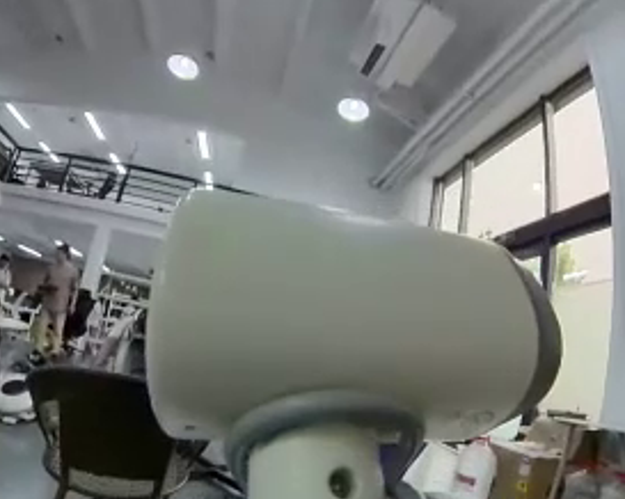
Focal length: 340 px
Operator: Which one is more in the foreground, the surface at column 37, row 447 or the surface at column 333, row 246?
Robot: the surface at column 333, row 246
Operator: Work out which of the surface at column 248, row 30 and the surface at column 170, row 278 is closer to the camera.
Robot: the surface at column 170, row 278
Operator: The surface at column 234, row 365 — depth? Roughly is fine. Write numbers in words.
Robot: seven centimetres
Operator: I want to know how far the surface at column 85, row 479 is from the camera. Roughly is fine. Write numbers in words.
Robot: sixty-one centimetres
Operator: Is the surface at column 486, row 120 in excess of 1000 centimetres from the lens? True or false?
Robot: false
Operator: How distant is the surface at column 170, row 278 from the surface at column 486, row 120? Roughly is fine. Write numbers in words.
Robot: five hundred ninety-six centimetres
